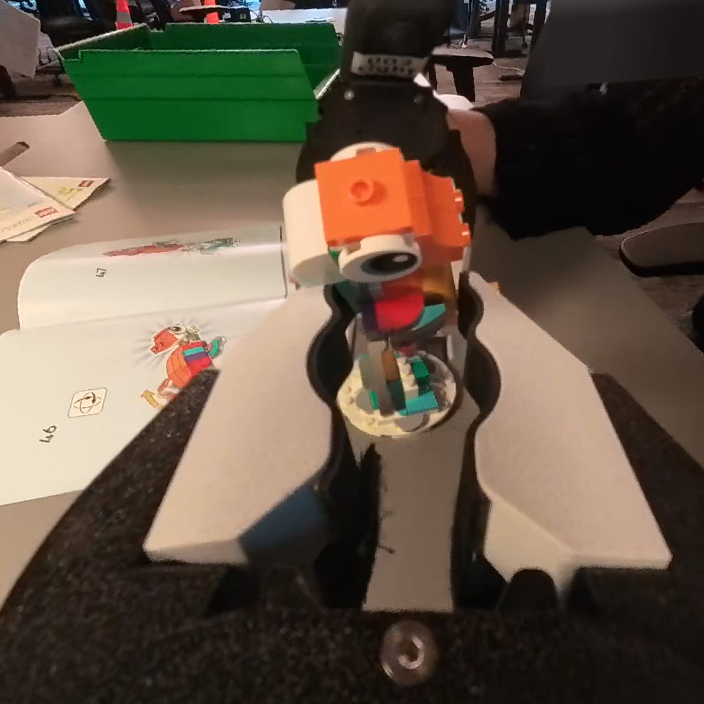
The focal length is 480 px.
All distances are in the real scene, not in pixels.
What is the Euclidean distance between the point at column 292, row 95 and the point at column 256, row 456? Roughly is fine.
about 56 centimeters

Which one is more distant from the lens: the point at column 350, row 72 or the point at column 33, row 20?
the point at column 33, row 20

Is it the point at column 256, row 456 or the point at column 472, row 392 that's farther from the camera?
the point at column 472, row 392

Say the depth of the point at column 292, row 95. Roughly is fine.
about 54 centimeters

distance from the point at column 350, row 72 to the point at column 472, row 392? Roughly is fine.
about 22 centimeters

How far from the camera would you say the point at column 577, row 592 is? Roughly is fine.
about 6 centimeters

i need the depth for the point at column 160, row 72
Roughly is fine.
about 55 centimeters

